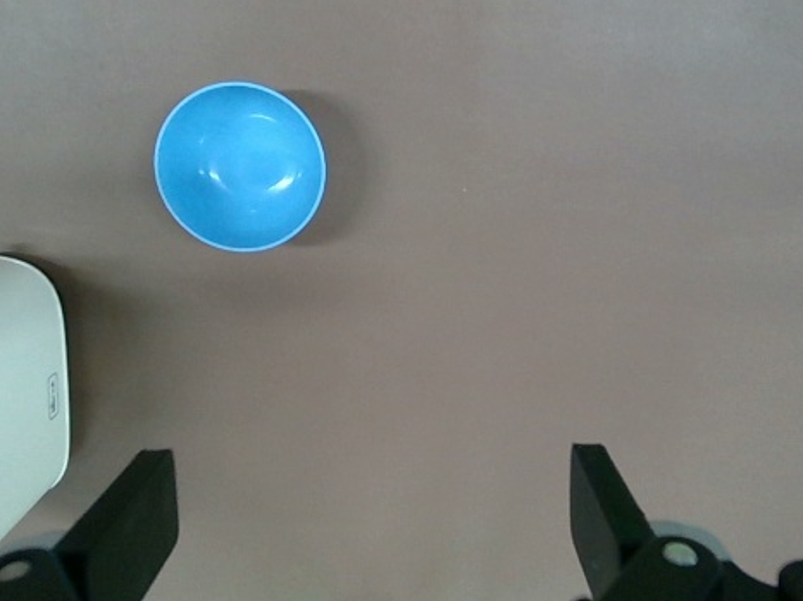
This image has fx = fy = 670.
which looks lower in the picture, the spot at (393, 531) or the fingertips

the spot at (393, 531)

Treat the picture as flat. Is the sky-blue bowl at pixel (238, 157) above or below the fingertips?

above

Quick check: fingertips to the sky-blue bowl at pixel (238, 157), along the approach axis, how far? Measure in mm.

approximately 409 millimetres

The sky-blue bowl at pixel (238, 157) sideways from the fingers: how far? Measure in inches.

left: 5.6 inches

